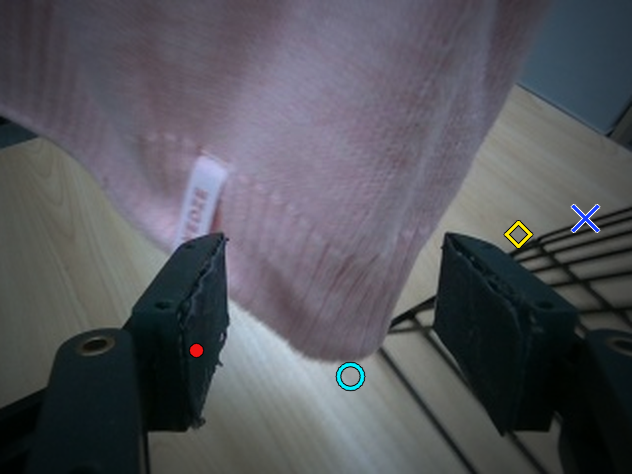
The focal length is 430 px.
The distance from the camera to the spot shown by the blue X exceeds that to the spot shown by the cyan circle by 0.096 m.
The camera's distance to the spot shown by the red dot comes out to 0.078 m.
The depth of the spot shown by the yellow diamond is 0.342 m.
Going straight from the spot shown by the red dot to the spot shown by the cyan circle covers 0.198 m.
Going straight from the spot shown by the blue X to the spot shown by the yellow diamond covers 0.064 m.
